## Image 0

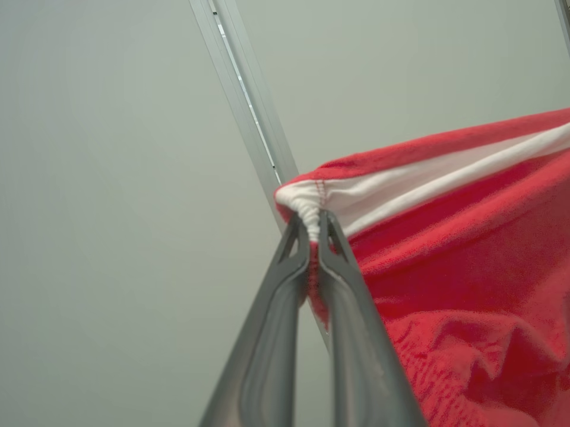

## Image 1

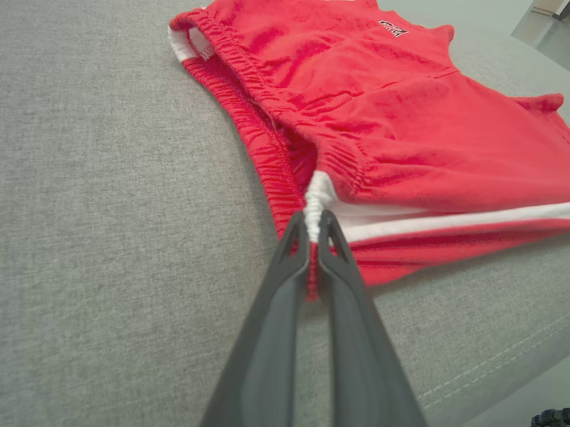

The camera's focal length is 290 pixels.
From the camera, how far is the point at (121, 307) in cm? 11.6cm
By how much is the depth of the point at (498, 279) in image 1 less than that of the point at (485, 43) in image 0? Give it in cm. 45.9cm
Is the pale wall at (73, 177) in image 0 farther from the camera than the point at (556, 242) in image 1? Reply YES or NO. YES
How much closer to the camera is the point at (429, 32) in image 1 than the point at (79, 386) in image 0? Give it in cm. 12.9cm
